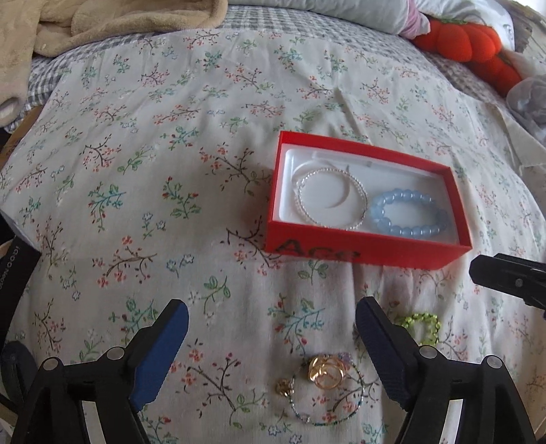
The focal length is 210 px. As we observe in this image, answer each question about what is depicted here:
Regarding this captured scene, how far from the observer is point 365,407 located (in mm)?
158

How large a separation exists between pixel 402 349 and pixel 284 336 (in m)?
0.131

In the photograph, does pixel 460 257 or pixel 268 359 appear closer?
pixel 268 359

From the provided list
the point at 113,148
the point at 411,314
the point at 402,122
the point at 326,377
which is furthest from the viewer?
the point at 402,122

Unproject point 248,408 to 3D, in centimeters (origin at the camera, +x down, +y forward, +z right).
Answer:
(13.5, 15.4, -1.9)

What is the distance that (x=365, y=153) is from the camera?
8.50 inches

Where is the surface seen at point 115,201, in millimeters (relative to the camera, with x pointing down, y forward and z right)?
(-28, 215, -158)

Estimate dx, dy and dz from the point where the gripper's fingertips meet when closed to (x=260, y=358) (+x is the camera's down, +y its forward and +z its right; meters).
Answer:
(0.064, 0.045, -0.010)

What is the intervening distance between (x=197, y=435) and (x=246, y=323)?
0.103m

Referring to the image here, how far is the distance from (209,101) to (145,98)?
0.336ft

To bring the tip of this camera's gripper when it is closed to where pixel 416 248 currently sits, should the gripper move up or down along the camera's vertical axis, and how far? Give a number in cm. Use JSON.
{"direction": "up", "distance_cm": 2.0}

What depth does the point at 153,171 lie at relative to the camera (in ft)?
0.773

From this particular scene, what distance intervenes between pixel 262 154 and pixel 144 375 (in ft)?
0.767

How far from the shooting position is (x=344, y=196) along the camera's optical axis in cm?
20.9

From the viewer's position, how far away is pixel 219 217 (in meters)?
0.221

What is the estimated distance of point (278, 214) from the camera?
0.622 ft

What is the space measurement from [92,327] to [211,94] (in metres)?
0.327

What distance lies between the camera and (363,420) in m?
0.151

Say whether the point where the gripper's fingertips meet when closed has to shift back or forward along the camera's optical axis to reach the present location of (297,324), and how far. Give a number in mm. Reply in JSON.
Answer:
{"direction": "forward", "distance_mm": 59}

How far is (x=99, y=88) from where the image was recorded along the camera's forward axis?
1.094ft

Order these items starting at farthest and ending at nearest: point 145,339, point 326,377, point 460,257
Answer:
point 460,257 → point 326,377 → point 145,339

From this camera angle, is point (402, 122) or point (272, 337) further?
point (402, 122)

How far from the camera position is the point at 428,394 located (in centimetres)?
4.7

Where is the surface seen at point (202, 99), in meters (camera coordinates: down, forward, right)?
(-0.180, 0.307, -0.099)

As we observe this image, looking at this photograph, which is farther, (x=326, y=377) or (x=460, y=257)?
(x=460, y=257)

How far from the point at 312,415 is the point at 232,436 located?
0.063m

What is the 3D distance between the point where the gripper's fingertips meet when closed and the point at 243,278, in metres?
0.075
